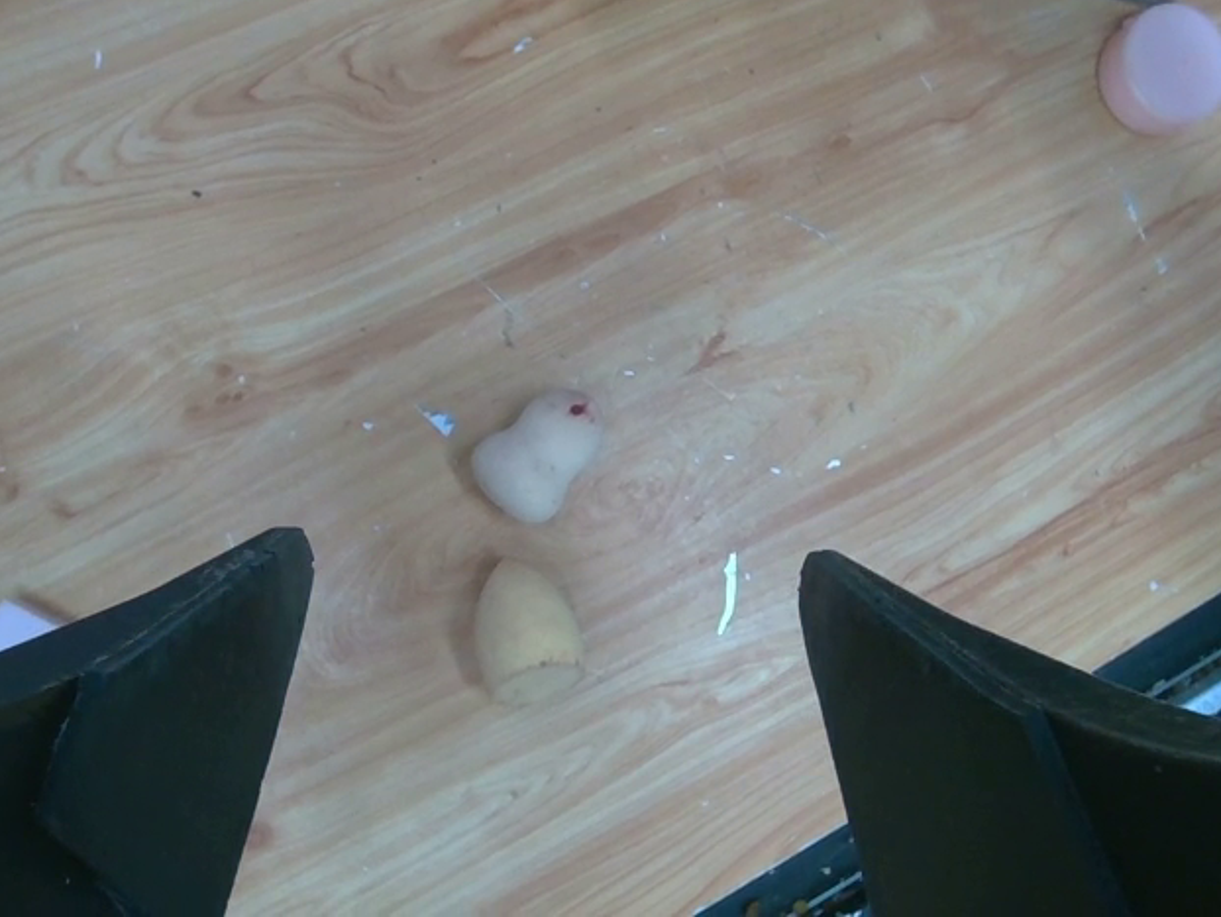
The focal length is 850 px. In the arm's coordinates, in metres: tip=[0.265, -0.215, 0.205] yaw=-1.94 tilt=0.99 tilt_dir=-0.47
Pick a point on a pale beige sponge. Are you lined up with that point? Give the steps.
Pale beige sponge: at (527, 637)
Where the gripper would land if lowered vertically: (487, 551)
Gap right in the picture ~ 0.012 m
Gap up in the picture ~ -0.030 m
Picture right, in the arm's axes = (cos(yaw), sin(yaw)) = (cos(-1.94), sin(-1.94)) = (-0.361, -0.933)
Picture up, in the arm's axes = (-sin(yaw), cos(yaw)) = (0.933, -0.361)
Move = gap right * picture right + gap up * picture up = 0.012 * (-0.361, -0.933) + (-0.030) * (0.933, -0.361) = (-0.032, 0.000) m
Target = tip + move = (0.265, -0.215) + (-0.032, 0.000) = (0.233, -0.215) m
Distance to move = sqrt((-0.032)**2 + 0.000**2) = 0.032 m
Lined up (within 0.02 m)? 0.032 >= 0.02, so no
